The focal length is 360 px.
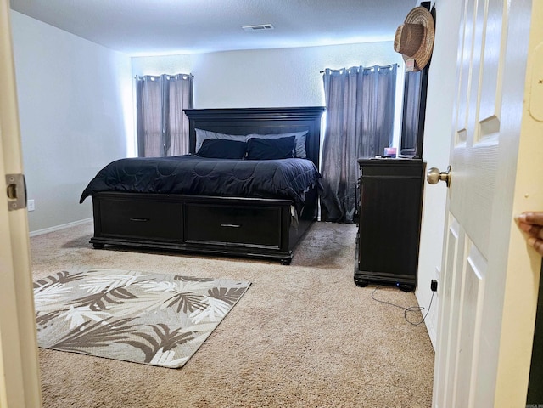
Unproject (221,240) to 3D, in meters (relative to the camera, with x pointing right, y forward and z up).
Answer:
(-0.44, 3.10, -0.31)

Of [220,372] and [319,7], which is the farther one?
[319,7]

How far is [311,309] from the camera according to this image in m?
2.10

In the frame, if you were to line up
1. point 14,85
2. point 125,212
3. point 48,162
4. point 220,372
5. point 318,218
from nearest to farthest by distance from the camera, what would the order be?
point 14,85 < point 220,372 < point 125,212 < point 48,162 < point 318,218

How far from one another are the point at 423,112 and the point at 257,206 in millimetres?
1435

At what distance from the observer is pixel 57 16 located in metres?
3.74

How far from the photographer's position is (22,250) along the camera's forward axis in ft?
1.86

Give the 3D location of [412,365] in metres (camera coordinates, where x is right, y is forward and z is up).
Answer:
(0.62, 1.55, -0.70)

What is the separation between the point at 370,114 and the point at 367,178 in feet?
7.92

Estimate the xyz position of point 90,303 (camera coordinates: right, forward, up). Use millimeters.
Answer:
(-1099, 2154, -605)

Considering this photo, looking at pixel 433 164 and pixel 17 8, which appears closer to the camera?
pixel 433 164

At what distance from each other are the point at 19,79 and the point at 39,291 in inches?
100

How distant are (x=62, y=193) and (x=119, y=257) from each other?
1.76 m

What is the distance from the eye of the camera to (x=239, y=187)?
2977 millimetres

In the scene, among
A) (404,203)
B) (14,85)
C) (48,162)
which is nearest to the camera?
(14,85)

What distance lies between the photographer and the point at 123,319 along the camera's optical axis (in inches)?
77.2

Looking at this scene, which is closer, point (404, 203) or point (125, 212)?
point (404, 203)

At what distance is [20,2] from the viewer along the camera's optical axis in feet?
11.1

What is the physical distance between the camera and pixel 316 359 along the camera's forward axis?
1591mm

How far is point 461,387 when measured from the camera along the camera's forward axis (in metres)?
0.71

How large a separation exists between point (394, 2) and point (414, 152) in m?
1.67

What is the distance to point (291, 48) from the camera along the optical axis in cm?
480

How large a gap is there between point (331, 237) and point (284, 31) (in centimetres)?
244
